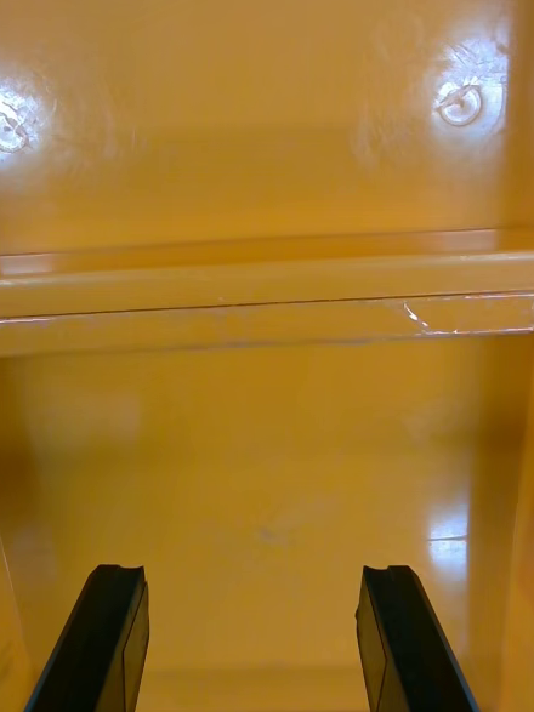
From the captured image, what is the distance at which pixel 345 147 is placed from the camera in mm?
219

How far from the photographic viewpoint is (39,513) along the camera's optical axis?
0.273 metres

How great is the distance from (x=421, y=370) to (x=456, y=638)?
0.589 ft

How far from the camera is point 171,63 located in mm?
208

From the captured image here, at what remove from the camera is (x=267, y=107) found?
0.702 ft

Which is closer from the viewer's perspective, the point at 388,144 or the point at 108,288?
the point at 108,288

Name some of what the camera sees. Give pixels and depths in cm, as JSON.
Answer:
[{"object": "ridge", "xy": [267, 301], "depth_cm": 17.5}]

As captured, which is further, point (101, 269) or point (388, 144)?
point (388, 144)

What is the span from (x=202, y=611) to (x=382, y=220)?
25.0 cm

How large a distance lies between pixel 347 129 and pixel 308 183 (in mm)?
29

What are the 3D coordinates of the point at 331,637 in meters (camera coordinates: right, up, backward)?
(0.040, -0.175, -0.300)

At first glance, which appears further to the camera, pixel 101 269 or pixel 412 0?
pixel 412 0

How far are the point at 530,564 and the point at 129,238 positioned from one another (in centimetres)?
28.1

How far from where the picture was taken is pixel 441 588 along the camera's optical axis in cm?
29.0

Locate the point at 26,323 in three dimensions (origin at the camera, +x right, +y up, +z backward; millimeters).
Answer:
(-89, 12, -174)

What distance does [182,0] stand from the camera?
0.201 metres

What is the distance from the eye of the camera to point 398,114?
0.707ft

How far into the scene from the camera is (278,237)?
9.08 inches
